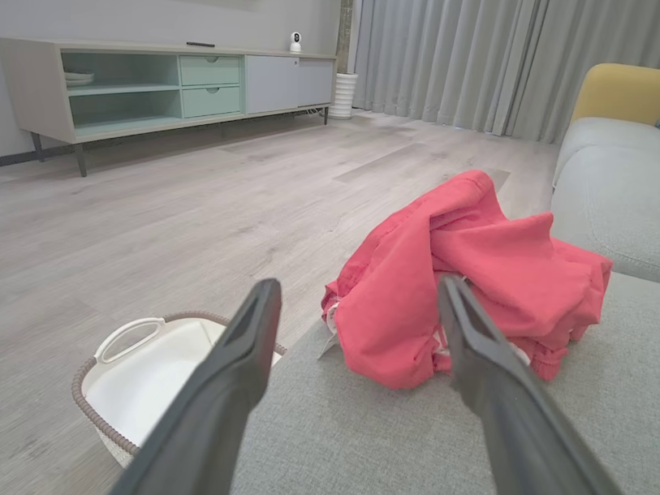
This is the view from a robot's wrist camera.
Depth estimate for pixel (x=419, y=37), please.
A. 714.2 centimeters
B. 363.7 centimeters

B.

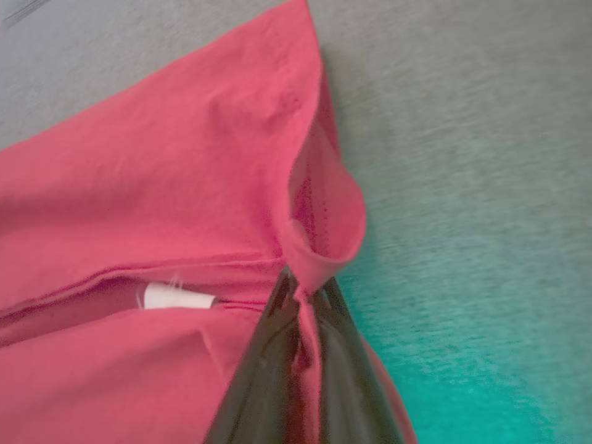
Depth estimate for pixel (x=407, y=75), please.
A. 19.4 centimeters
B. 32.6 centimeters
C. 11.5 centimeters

C.

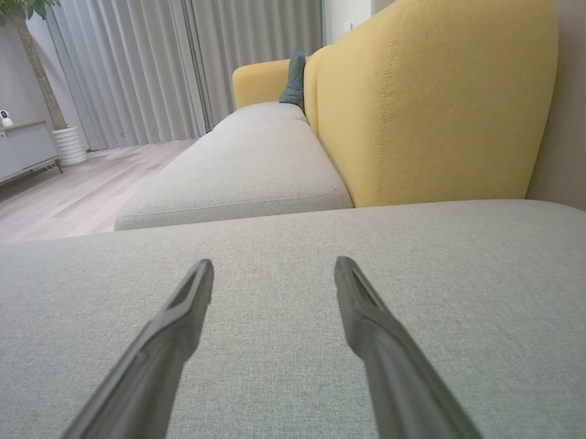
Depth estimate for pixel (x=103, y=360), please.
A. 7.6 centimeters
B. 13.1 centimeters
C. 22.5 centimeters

C.

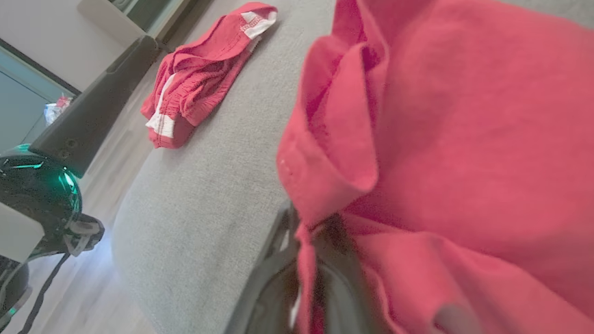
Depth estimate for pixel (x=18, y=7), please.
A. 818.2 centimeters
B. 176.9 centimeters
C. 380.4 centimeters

B.

